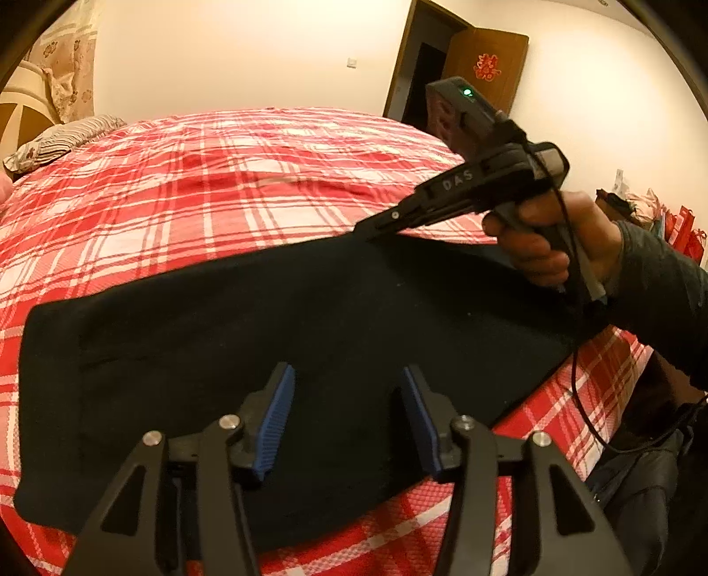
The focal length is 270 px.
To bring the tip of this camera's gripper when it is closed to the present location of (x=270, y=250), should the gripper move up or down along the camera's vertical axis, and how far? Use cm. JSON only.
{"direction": "up", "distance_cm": 6.8}

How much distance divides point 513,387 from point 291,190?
286 mm

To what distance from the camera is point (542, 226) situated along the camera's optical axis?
164 mm

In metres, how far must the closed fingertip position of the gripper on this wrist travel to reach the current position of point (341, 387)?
0.007

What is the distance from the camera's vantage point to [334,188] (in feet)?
1.029

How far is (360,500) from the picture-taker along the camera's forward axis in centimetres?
9.4

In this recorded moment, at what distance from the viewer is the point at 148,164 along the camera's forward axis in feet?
1.032

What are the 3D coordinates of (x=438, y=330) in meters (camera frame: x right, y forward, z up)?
(0.060, 0.168, -0.018)

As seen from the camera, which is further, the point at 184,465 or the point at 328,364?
the point at 328,364

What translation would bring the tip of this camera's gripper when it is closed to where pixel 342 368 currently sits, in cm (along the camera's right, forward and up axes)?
(-0.1, 0.5, 0.1)

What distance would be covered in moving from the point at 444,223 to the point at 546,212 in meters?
0.172

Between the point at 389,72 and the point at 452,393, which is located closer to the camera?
the point at 452,393

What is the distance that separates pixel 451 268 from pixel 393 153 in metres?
0.450

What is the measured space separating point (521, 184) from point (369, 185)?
0.820ft

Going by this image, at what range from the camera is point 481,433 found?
0.070 metres

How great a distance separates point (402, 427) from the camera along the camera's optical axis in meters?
0.119

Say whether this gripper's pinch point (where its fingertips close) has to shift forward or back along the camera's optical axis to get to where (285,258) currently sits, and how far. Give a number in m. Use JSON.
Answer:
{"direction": "forward", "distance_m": 0.035}

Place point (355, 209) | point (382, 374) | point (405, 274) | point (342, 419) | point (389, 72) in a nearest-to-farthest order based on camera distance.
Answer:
point (342, 419) < point (382, 374) < point (405, 274) < point (355, 209) < point (389, 72)

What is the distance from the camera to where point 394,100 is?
346.0 centimetres

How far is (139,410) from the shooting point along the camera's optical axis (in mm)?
91

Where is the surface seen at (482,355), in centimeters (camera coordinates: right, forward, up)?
(9.2, 16.3, -3.5)

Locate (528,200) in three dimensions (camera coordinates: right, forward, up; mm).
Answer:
(135, 156, 75)

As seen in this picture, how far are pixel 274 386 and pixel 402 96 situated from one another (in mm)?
4891

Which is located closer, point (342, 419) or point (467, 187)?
point (342, 419)

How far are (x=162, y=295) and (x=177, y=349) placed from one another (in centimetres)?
3.4

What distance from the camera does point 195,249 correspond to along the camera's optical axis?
18.3 centimetres

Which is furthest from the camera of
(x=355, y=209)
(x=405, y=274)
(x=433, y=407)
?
(x=355, y=209)
